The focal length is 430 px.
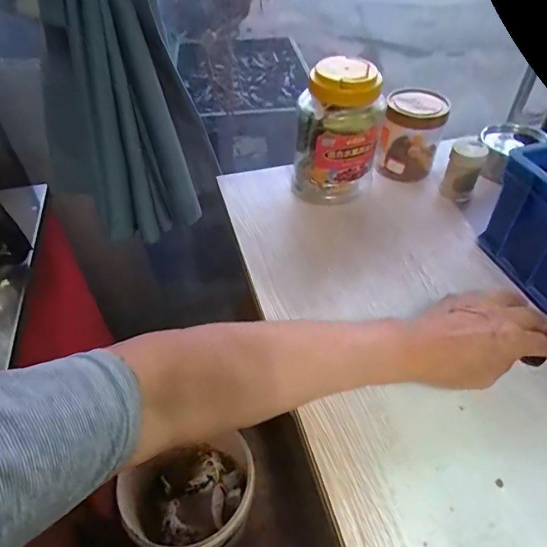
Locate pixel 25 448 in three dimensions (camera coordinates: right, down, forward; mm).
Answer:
(-127, 89, 221)

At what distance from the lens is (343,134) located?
0.527 m

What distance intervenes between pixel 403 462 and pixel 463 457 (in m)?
0.052

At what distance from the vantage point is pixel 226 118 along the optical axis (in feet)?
3.656

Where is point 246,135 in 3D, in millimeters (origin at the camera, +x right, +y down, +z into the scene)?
(-75, -380, 1193)

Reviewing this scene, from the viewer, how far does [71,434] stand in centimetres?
23.7

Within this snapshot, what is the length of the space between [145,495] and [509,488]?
0.898 meters

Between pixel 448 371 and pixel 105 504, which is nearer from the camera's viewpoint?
pixel 448 371

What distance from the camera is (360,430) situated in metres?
0.380

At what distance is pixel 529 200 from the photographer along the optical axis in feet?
1.492

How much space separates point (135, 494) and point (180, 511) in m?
0.132

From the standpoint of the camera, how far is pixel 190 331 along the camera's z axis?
0.325m

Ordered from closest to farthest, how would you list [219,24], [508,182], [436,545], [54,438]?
[54,438] < [436,545] < [508,182] < [219,24]

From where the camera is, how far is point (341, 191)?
23.69 inches

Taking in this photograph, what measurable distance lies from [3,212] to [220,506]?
0.779m

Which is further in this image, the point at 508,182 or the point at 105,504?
the point at 105,504

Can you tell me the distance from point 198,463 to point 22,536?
0.858 meters

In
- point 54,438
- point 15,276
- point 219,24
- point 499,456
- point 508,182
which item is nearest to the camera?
point 54,438

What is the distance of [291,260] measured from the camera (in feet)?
1.763

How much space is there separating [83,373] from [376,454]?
24.7 cm

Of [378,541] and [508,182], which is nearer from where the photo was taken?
[378,541]

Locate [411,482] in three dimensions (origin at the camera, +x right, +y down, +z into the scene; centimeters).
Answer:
(11.3, 17.1, 35.3)

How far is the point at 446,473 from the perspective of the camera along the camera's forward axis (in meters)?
0.357
